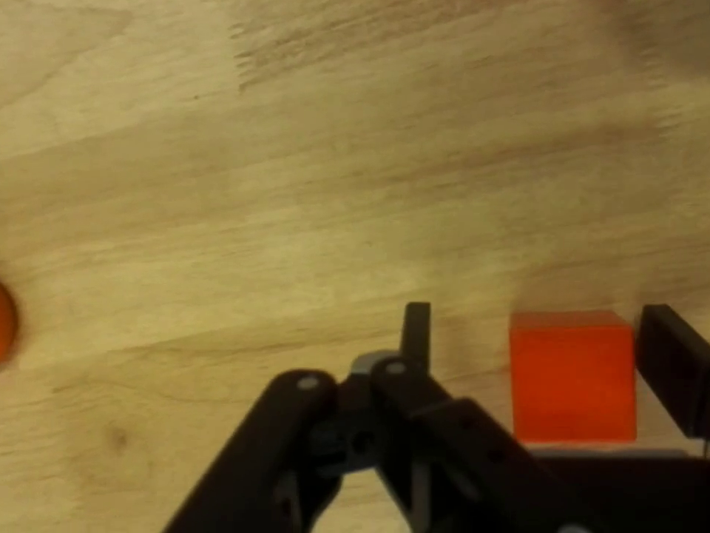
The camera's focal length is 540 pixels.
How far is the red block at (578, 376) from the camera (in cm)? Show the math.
True span ≈ 3.3 cm
Edges: (510, 378), (634, 376)
Span in pixels = sqrt((634 - 510)^2 + (378 - 376)^2) = 124 px
Distance from the camera = focal length * true span / span in pixels = 540 * 3.3 / 124 = 14.4 cm
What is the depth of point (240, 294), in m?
0.189
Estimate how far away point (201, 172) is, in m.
0.189
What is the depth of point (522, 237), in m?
0.174
